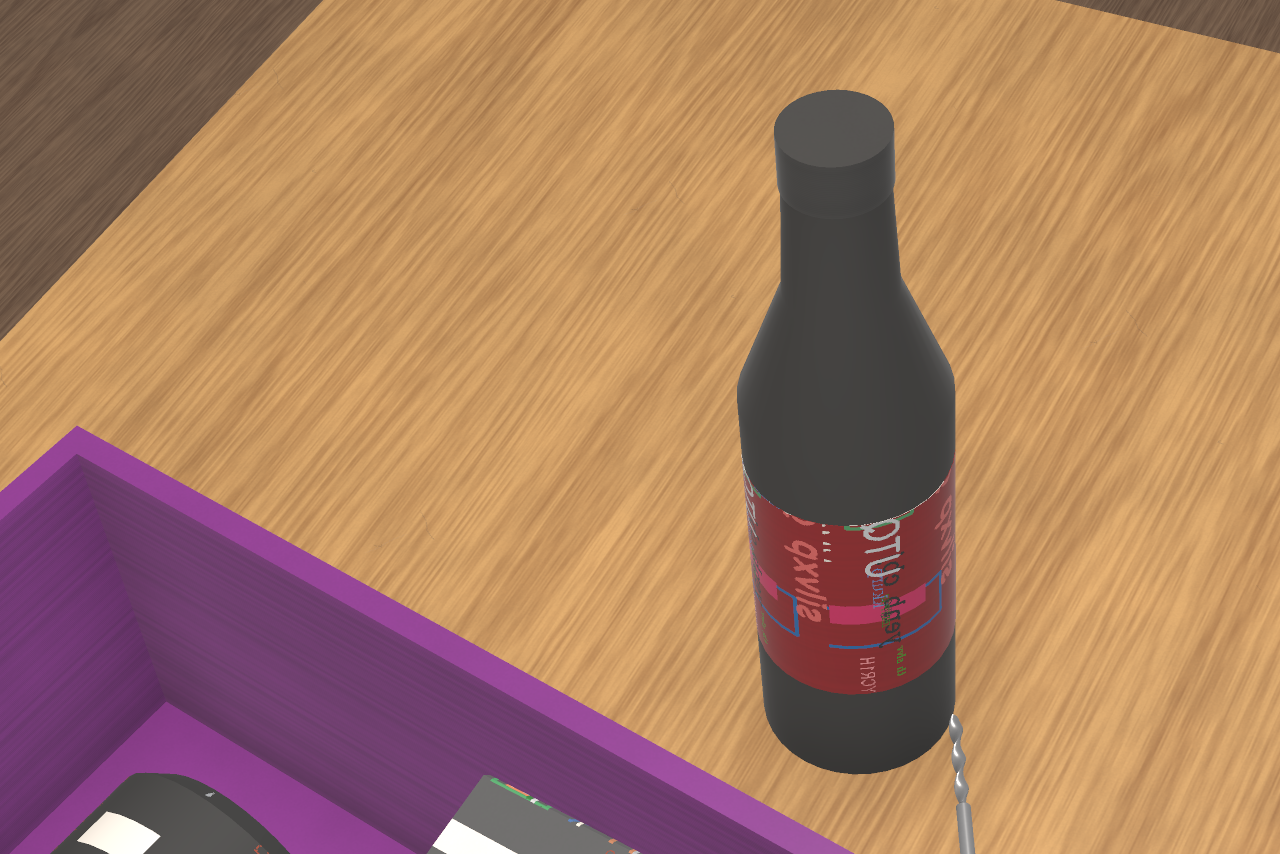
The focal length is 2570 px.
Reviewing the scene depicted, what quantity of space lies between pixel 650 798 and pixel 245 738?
0.20 m

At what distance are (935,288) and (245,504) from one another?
0.26 metres

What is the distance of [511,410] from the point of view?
90.8cm

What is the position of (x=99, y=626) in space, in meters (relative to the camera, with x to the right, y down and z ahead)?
(-0.164, 0.061, 0.783)

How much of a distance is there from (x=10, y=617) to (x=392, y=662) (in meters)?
0.12

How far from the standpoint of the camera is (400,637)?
0.69 m

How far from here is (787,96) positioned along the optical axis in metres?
1.01

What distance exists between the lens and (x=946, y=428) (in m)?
0.70

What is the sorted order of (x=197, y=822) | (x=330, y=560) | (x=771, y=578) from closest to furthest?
(x=197, y=822) < (x=771, y=578) < (x=330, y=560)

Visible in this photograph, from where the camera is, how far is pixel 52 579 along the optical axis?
75.6 centimetres

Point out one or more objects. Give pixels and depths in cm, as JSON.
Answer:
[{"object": "bottle", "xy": [849, 460], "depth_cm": 68.6}]

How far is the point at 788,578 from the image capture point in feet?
2.40

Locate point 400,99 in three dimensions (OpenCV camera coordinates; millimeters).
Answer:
(-96, -132, 1034)

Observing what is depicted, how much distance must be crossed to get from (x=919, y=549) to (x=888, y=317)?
8.0 centimetres

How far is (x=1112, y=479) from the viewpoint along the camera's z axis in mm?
860

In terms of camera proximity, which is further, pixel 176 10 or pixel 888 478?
pixel 176 10

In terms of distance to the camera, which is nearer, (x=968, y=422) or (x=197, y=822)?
(x=197, y=822)

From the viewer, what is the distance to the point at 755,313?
93.1cm
